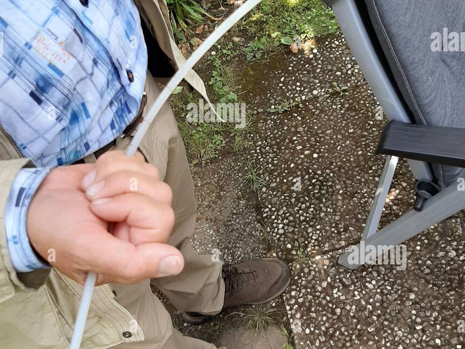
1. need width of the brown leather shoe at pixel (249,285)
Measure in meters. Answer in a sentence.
A grasp on the brown leather shoe at pixel (249,285) requires a jaw opening of about 0.09 m.
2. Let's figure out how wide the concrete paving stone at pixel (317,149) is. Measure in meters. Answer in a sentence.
The concrete paving stone at pixel (317,149) is approximately 0.46 m in width.
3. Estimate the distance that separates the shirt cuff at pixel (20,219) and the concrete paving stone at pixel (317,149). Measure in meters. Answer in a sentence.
Taking depth into account, the shirt cuff at pixel (20,219) and the concrete paving stone at pixel (317,149) are 0.98 m apart.
